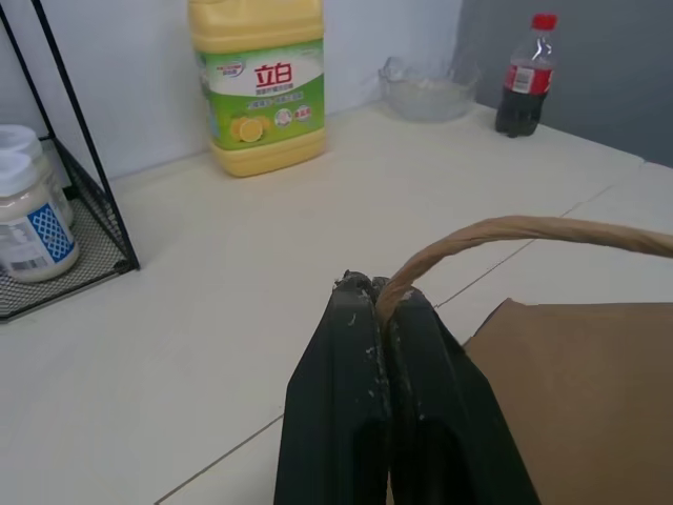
The distance between the lens and point [26, 246] is 337 mm.
The estimated depth of point [32, 319] from the camera is 335 mm.
Measured in 3D, the distance from point [629, 189] to point [58, 486] is 603 mm.
Point [629, 189] is at a depth of 486 mm.
Point [465, 120] sits deeper in the scene than point [58, 486], by 428 mm.
Along the camera's viewing axis, point [517, 138] is 609 mm out.
The distance from the camera to point [187, 462] is 245 mm.
